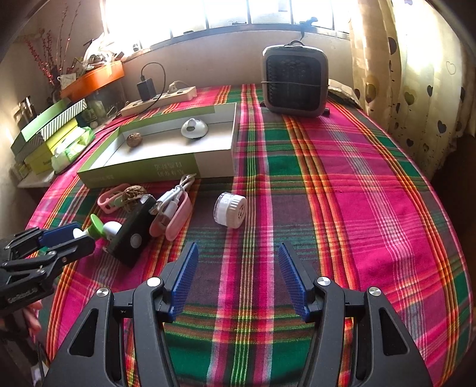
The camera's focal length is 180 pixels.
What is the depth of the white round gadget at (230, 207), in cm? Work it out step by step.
Actual size ≈ 2.6 cm
Edge pixels: (226, 226), (234, 194)
Apparent size = √((234 - 226)² + (226 - 194)²) = 33 px
Distance from the camera = focal length × actual size / apparent size = 180 × 2.6 / 33 = 14.2 cm
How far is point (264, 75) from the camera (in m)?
0.263
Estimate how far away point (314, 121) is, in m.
0.281
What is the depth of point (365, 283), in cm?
10.4
